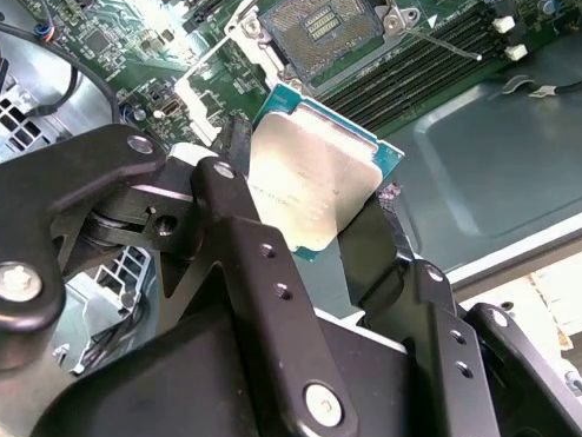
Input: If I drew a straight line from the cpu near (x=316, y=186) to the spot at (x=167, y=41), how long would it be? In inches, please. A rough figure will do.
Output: around 8 inches
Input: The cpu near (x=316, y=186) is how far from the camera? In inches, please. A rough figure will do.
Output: around 6 inches
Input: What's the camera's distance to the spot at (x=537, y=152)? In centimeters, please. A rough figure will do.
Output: around 24 centimeters
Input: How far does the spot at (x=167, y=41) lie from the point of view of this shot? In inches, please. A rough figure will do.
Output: around 11 inches
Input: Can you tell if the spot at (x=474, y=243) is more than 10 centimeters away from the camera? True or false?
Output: true
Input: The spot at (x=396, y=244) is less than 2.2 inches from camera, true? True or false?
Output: false
